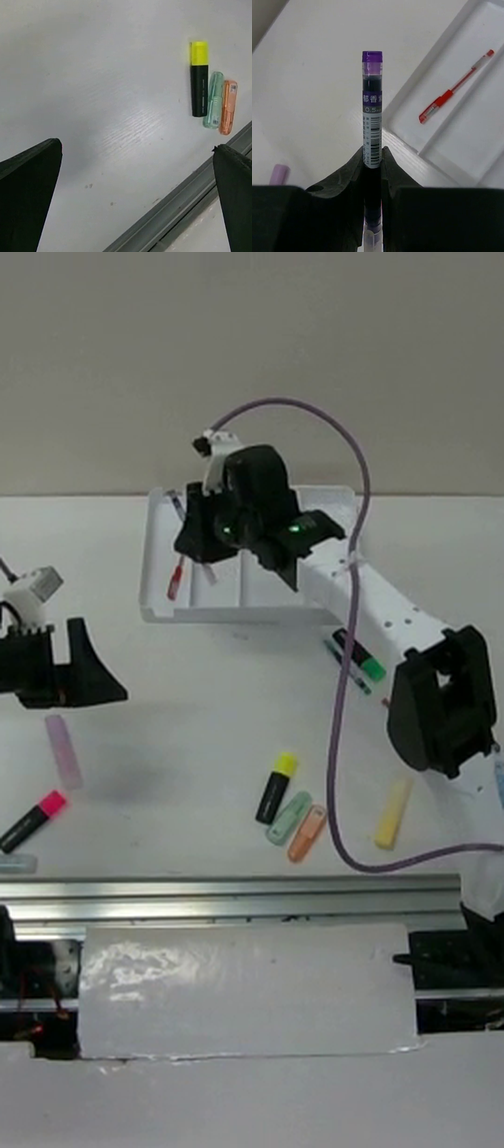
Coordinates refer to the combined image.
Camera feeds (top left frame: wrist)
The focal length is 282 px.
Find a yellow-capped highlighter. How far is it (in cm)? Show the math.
Location: (199, 78)
Edges: (198, 41), (198, 116)
Size in pixels = 116 - 41 = 75 px
Physical size ≈ 10.4 cm
Distance = focal length · physical size / size in pixels = 282 · 10.4 / 75 = 39.1 cm
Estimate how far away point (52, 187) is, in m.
0.139
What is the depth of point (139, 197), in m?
0.360
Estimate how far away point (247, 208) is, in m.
0.099
